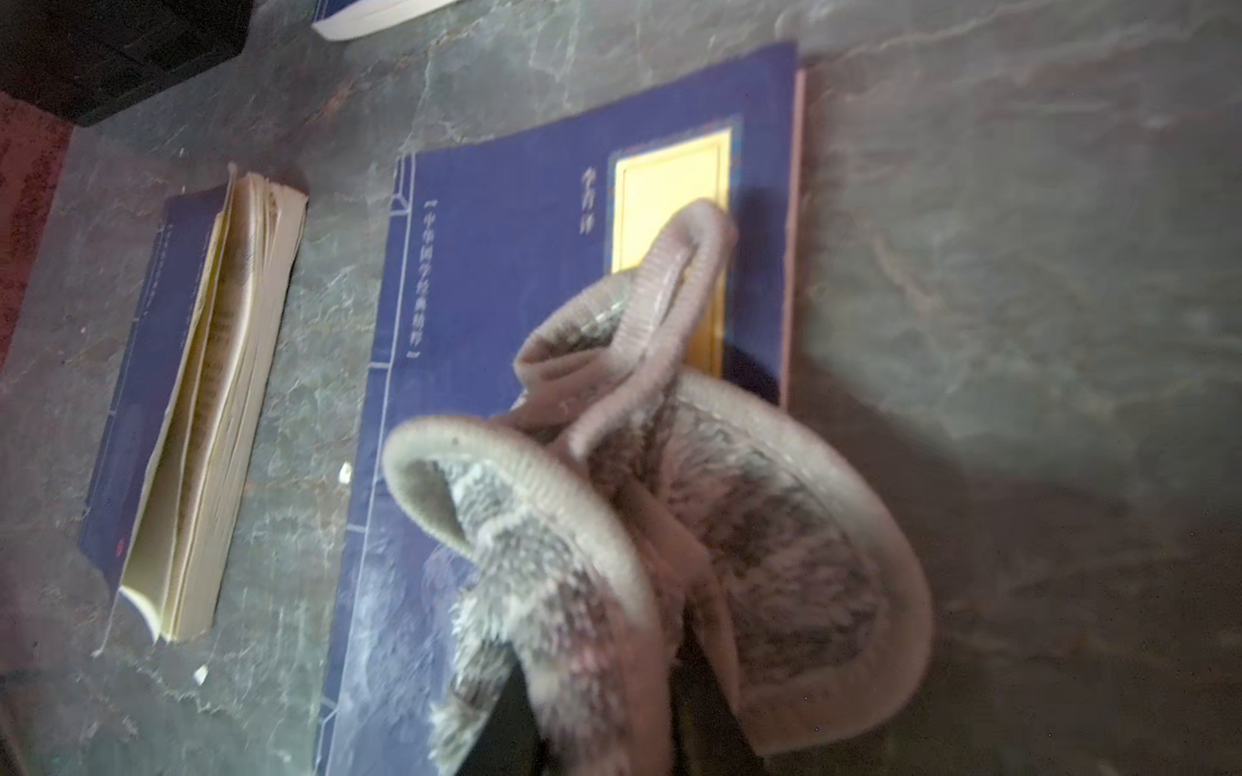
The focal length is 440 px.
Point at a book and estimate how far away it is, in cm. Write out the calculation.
Location: (187, 399)
Endpoints: (137, 610), (237, 180)
Size in the image = √((237 - 137)² + (610 - 180)²) = 441 px
Actual size ≈ 18.7 cm
Distance = focal length × actual size / size in the image = 440 × 18.7 / 441 = 18.7 cm
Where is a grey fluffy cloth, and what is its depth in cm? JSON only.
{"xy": [687, 459], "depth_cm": 8.6}
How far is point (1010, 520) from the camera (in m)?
0.082
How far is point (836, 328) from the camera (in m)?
0.100
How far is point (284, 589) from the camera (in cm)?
17.5
